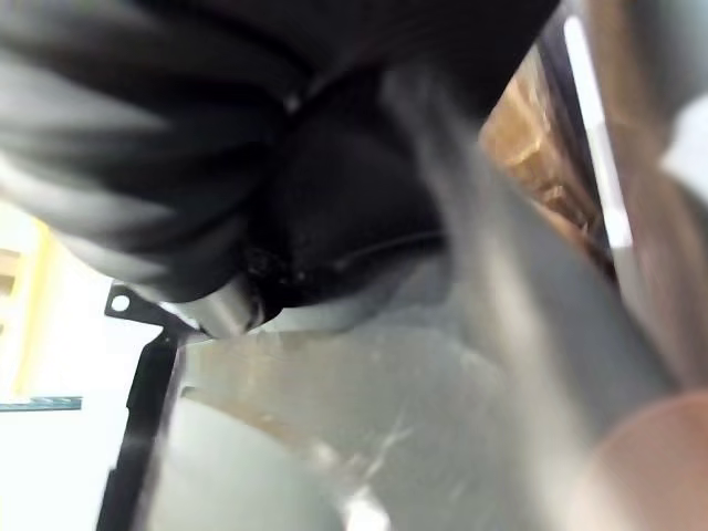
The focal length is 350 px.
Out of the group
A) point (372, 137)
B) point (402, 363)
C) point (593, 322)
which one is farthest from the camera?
point (402, 363)

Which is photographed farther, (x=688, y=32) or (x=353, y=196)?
(x=688, y=32)

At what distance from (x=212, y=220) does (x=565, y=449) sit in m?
0.110

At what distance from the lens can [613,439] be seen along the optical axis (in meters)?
0.093

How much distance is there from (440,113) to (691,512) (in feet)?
0.372

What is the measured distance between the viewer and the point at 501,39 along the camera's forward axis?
0.065 metres

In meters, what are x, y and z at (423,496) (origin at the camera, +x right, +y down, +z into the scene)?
(0.029, 0.073, 0.120)

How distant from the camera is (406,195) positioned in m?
0.103

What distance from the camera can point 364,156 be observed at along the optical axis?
0.282 feet

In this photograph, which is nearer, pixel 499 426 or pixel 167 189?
pixel 167 189

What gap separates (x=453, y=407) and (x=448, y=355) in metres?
0.018

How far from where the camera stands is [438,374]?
0.422ft

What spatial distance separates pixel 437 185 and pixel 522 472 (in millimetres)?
88

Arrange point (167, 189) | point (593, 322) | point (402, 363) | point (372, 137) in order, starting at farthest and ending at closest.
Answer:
1. point (402, 363)
2. point (593, 322)
3. point (372, 137)
4. point (167, 189)

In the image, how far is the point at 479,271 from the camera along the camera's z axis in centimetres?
12.3

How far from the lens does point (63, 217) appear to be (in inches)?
2.18

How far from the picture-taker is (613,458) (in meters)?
0.091

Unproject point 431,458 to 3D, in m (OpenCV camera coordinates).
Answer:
(0.033, 0.061, 0.123)

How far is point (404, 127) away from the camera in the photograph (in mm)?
80

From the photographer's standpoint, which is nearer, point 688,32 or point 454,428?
point 454,428

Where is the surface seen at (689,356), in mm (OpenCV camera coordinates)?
(119, 25, 118)

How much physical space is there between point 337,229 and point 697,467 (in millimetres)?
113

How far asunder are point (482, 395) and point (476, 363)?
1.1 cm
